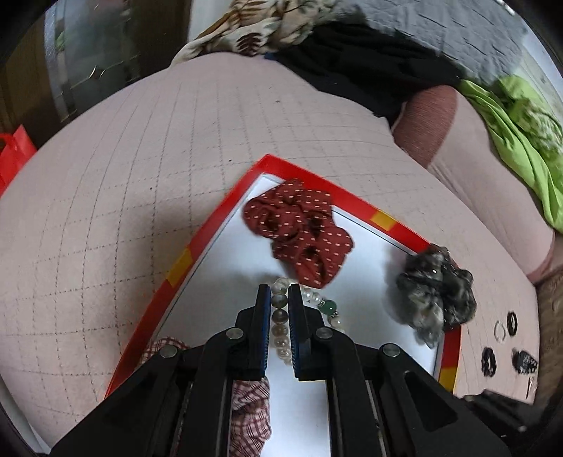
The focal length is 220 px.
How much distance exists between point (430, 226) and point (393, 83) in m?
0.343

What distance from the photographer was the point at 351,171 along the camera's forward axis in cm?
27.5

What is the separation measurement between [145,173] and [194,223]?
0.295ft

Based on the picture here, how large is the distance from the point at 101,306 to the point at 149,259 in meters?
0.058

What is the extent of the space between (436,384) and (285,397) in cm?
10.7

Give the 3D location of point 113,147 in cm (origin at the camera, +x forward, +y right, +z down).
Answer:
(19.9, -21.3, -11.4)

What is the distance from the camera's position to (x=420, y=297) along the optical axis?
0.157 meters

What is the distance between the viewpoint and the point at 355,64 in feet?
1.132

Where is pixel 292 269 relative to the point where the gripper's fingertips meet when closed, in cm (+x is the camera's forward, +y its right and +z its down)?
(3.7, 1.0, -0.9)

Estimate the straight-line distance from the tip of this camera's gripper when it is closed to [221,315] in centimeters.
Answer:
4.5

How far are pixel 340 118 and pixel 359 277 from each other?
0.960ft

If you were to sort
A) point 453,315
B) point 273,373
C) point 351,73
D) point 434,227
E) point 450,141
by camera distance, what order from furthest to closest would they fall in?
point 351,73, point 450,141, point 434,227, point 453,315, point 273,373

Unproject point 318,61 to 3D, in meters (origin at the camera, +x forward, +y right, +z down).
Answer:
(0.379, 0.090, -0.410)

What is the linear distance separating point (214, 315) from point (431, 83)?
591mm

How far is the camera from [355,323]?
0.161 metres

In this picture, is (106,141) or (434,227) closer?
(106,141)

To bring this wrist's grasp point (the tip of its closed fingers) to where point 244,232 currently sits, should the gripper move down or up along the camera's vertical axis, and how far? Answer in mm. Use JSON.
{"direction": "up", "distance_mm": 38}

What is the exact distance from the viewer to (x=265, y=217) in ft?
0.553

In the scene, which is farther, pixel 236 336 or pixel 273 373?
pixel 273 373

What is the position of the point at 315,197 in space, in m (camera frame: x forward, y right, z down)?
(0.179, 0.030, -0.032)

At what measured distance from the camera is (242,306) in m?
0.145

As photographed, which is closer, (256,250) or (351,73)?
(256,250)

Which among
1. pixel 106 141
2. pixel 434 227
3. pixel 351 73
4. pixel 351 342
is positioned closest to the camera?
pixel 351 342

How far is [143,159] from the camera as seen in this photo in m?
0.199

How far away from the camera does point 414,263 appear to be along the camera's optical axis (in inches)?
7.03

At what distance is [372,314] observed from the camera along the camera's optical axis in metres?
0.169

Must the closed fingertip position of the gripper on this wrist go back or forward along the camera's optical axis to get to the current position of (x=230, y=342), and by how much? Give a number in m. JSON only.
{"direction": "back", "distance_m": 0.056}
